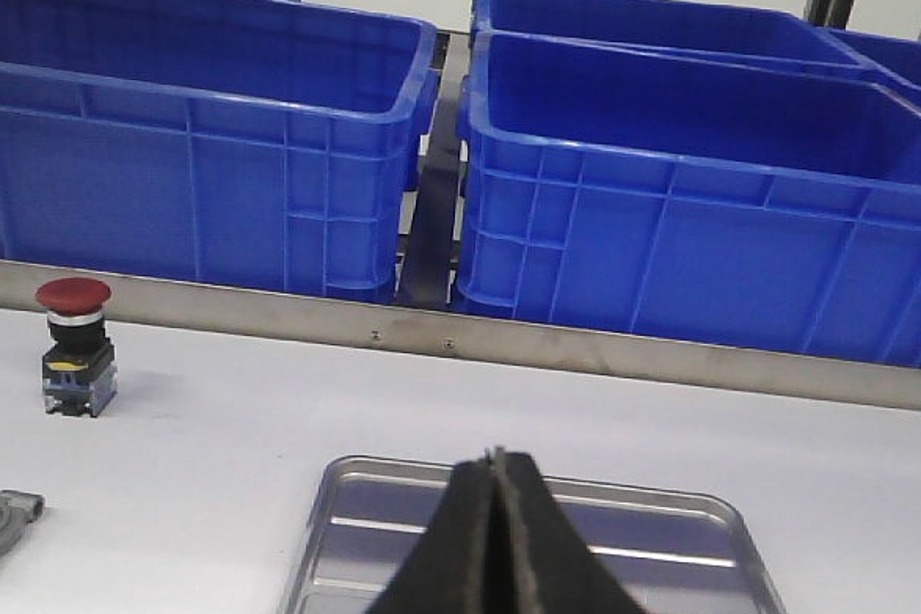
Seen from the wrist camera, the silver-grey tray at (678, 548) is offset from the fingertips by 10 cm to the right.
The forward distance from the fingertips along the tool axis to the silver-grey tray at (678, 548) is 25 cm.
